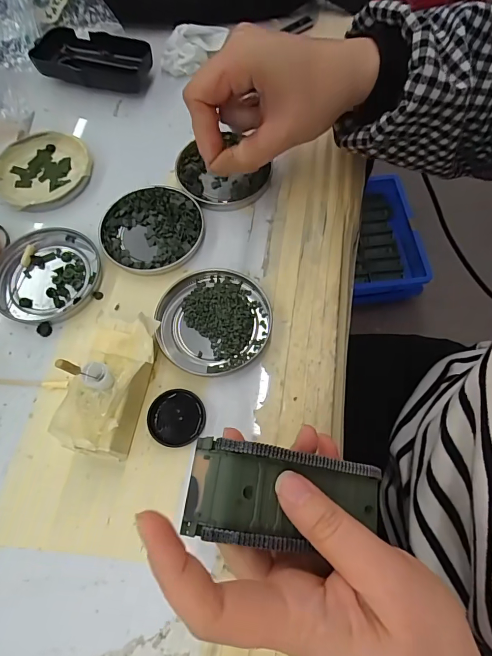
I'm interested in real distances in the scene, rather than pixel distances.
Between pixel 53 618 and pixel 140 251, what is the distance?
0.239 meters

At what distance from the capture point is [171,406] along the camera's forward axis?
25.5 centimetres

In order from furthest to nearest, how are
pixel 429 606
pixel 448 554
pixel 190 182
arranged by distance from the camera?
pixel 190 182
pixel 448 554
pixel 429 606

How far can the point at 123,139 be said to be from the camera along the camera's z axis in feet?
1.199

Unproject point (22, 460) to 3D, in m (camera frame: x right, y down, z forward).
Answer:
(-0.141, 0.084, 0.248)

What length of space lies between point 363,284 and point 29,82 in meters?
0.846

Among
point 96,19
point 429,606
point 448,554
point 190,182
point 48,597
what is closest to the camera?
point 429,606

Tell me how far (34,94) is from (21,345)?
259 mm

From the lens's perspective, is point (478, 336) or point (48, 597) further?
point (478, 336)

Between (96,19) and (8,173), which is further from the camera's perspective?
(96,19)

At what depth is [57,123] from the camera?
37.9 cm

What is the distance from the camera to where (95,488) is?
23.9cm

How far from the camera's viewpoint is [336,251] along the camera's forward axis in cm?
30.2

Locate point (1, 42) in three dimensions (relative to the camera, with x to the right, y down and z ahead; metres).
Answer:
(-0.233, -0.272, 0.385)

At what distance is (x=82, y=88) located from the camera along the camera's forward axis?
0.384 meters

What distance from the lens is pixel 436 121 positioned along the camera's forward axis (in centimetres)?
26.6

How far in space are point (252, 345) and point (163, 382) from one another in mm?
65

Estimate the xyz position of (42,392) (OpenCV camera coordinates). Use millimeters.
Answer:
(-136, 43, 263)

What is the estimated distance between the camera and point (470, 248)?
3.791 feet

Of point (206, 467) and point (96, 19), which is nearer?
point (206, 467)

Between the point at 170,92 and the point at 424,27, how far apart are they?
23.1 centimetres

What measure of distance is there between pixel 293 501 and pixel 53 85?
0.428 metres

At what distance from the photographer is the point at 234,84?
0.817 ft
